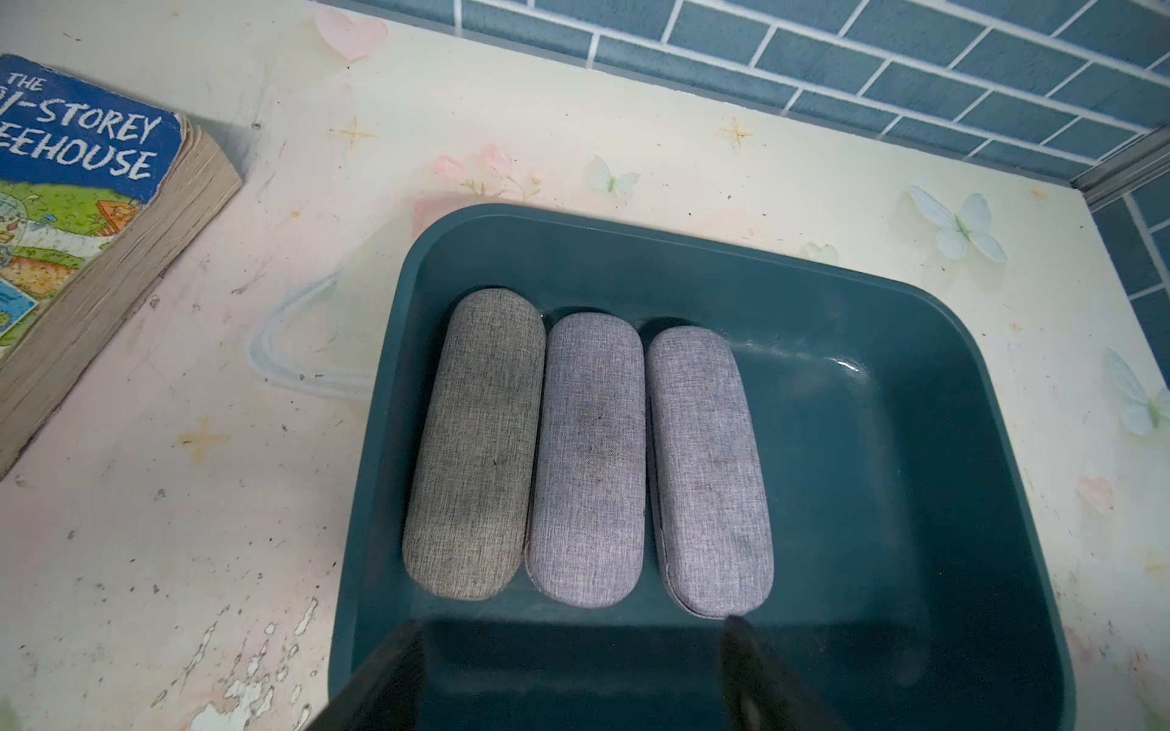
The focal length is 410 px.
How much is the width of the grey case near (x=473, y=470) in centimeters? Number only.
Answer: 5.8
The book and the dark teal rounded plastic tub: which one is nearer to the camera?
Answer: book
